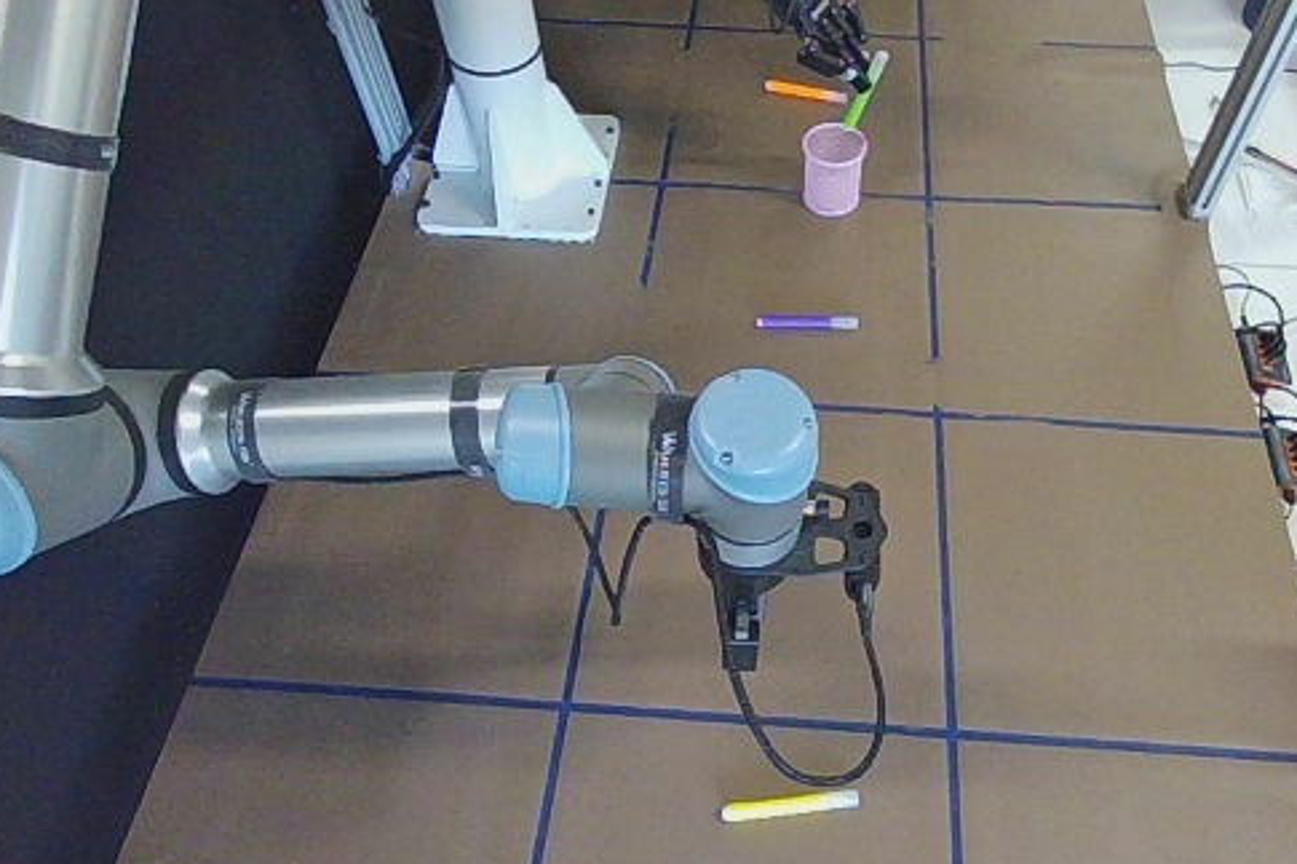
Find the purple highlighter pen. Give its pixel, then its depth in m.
(763, 322), 1.320 m
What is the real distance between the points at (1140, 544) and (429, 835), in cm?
81.9
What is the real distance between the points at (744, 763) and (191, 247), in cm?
84.5
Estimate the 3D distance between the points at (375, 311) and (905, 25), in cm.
101.6
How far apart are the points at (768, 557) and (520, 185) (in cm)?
92.9
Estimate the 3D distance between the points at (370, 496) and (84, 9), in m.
0.693
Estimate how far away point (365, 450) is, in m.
0.720
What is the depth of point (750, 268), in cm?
138.4
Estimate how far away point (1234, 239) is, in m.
1.558
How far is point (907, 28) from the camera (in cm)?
170.7
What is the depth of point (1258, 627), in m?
1.073
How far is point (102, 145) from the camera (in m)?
0.587
